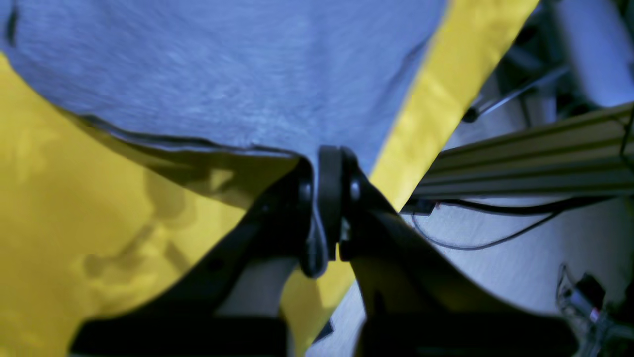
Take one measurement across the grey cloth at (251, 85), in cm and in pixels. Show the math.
True size ≈ 28.6 cm
Opposite edges: (29, 85), (409, 85)
Size in pixels = 409 − 29 = 380 px
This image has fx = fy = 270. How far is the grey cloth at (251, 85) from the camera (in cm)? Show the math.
Depth = focal length × true size ÷ size in pixels = 270 × 28.6 ÷ 380 = 20.3 cm
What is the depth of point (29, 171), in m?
0.18
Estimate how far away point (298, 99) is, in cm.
22.0
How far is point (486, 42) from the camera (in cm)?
31.6
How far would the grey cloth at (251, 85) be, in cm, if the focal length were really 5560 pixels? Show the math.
Depth = focal length × true size ÷ size in pixels = 5560 × 28.6 ÷ 380 = 418.5 cm
